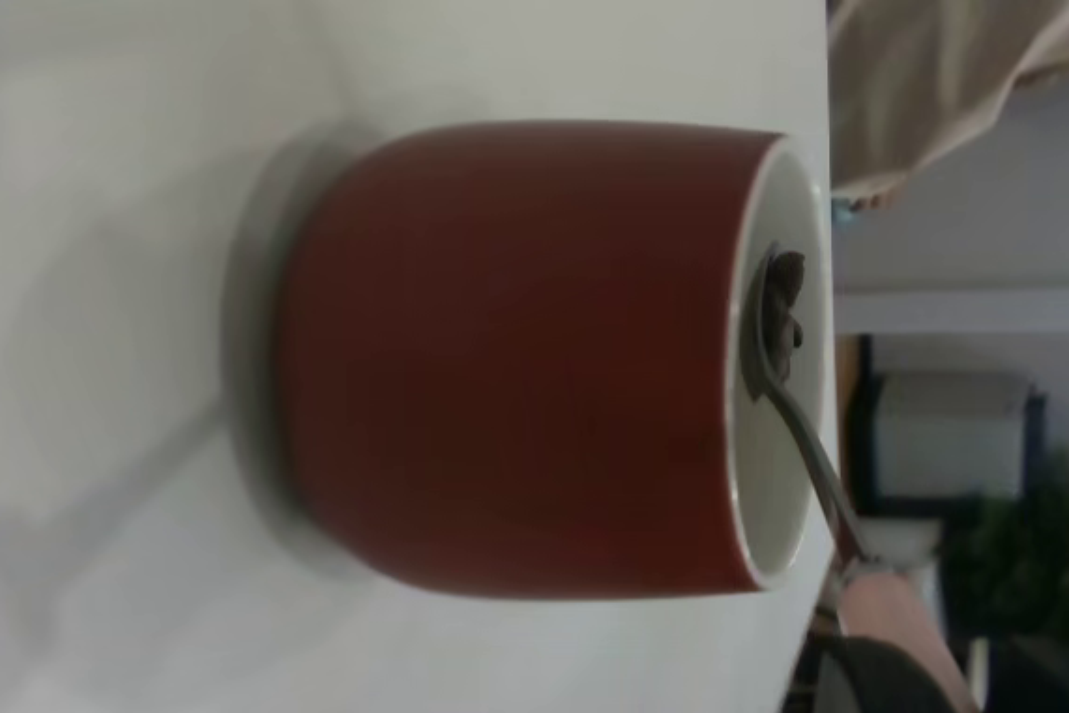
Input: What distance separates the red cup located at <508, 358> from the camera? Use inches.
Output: 7.2 inches
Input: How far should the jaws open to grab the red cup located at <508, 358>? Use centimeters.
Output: 11.4 centimeters
